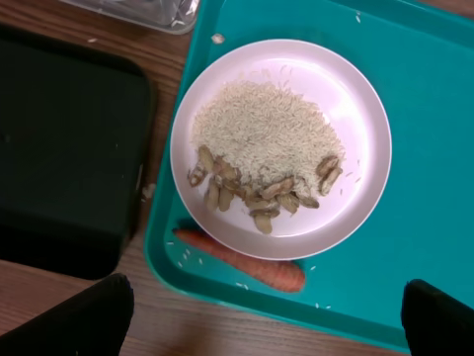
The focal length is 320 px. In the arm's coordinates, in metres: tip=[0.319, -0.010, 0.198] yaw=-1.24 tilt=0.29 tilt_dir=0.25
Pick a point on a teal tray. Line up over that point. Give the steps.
Teal tray: pixel (461, 77)
Where the gripper would land: (262, 181)
Gap right in the image ≈ 0.174 m
Gap up in the image ≈ 0.091 m
Image right, in the arm's axes = (cos(yaw), sin(yaw)) = (cos(-1.24), sin(-1.24)) = (0.325, -0.946)
Image up, in the arm's axes = (-sin(yaw), cos(yaw)) = (0.946, 0.325)
Move = gap right × image right + gap up × image up = 0.174 × (0.325, -0.946) + 0.091 × (0.946, 0.325) = (0.143, -0.135) m
Goal = tip + move = (0.319, -0.010) + (0.143, -0.135) = (0.462, -0.145) m
Length of the move = √(0.143² + (-0.135)²) = 0.197 m
Already lined up (within 0.02 m)? 0.197 ≥ 0.02, so no
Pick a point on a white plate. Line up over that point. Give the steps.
White plate: pixel (321, 77)
Where the gripper would land: (262, 181)
Gap right in the image ≈ 0.050 m
Gap up in the image ≈ 0.089 m
Image right, in the arm's axes = (cos(yaw), sin(yaw)) = (cos(-1.24), sin(-1.24)) = (0.325, -0.946)
Image up, in the arm's axes = (-sin(yaw), cos(yaw)) = (0.946, 0.325)
Move = gap right × image right + gap up × image up = 0.050 × (0.325, -0.946) + 0.089 × (0.946, 0.325) = (0.100, -0.018) m
Goal = tip + move = (0.319, -0.010) + (0.100, -0.018) = (0.419, -0.028) m
Length of the move = √(0.100² + (-0.018)²) = 0.102 m
Already lined up (within 0.02 m)? 0.102 ≥ 0.02, so no
